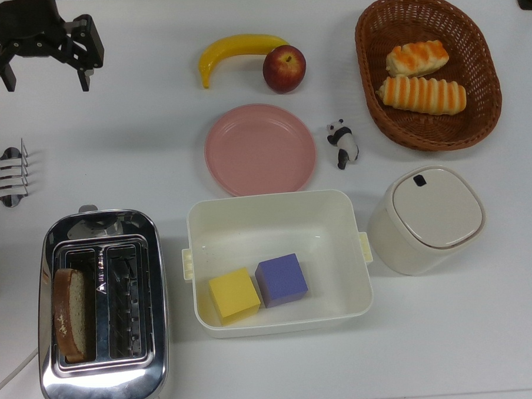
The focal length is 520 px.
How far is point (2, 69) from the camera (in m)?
0.634
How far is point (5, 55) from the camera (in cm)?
60.0
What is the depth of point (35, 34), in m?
0.554
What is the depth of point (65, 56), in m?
0.605
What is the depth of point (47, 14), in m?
0.550
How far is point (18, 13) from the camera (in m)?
0.525
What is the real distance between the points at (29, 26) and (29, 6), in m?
0.023
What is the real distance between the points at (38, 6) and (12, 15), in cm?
2.7
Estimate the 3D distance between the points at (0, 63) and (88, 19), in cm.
12.1
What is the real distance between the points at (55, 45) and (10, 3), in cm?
8.4
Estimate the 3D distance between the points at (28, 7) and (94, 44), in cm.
9.4
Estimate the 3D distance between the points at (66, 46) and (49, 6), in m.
0.075
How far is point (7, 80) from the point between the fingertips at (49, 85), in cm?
5.1
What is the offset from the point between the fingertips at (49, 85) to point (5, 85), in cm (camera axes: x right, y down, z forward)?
-4.9, 0.4, -1.7
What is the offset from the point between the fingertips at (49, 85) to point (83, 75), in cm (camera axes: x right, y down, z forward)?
5.0, -0.6, -2.9
